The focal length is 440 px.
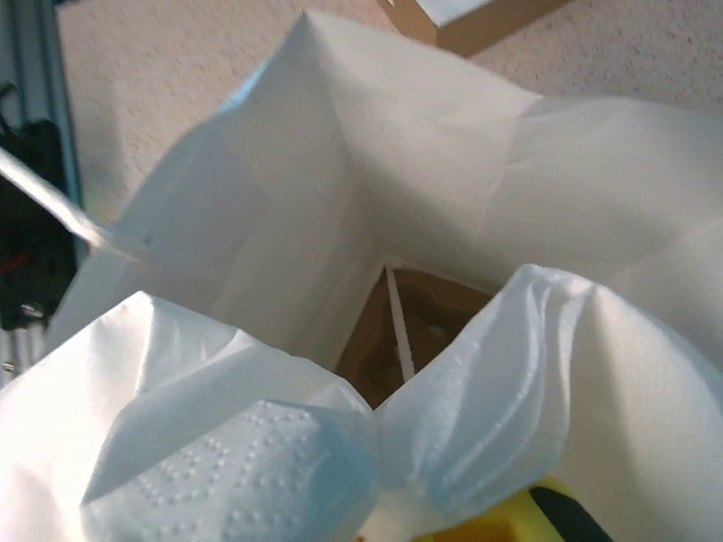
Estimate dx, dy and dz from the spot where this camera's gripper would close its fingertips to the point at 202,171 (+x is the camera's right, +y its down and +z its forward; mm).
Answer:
(-40, -60, 13)

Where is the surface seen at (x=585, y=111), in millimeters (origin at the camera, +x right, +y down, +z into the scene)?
(45, -33, 89)

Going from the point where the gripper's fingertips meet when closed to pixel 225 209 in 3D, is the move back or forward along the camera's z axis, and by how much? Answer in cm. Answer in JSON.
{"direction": "forward", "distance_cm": 2.7}

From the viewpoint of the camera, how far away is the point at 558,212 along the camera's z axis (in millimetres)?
129

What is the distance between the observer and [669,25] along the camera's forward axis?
0.38m

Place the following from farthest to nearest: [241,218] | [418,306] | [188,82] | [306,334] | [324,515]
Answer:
[188,82] > [418,306] > [306,334] > [241,218] > [324,515]

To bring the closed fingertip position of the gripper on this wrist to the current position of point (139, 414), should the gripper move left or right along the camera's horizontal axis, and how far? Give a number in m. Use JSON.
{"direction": "left", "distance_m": 0.036}

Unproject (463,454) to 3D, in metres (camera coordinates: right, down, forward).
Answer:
(0.014, 0.026, 0.063)

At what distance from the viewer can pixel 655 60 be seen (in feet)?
1.22

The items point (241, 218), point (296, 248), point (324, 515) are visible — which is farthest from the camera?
point (296, 248)

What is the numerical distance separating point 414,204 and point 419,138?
0.05 meters

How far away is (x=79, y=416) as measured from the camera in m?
0.08

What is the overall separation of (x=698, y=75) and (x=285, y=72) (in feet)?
1.35

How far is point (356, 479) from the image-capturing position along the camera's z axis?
0.06 metres

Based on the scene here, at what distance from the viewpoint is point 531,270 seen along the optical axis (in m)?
0.08

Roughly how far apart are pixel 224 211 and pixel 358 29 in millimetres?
57

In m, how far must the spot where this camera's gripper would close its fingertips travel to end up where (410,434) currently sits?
0.03

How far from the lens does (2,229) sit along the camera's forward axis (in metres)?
0.36

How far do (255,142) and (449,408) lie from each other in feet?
0.28

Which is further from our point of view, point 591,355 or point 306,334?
point 306,334

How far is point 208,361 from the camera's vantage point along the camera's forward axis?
0.264 ft

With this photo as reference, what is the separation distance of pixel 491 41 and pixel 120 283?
15.62 inches

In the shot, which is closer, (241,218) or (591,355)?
(591,355)

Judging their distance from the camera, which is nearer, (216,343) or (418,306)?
(216,343)

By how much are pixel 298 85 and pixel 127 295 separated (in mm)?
67

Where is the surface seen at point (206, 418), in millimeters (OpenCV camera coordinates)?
(-25, 23, 70)

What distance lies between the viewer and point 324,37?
0.10 m
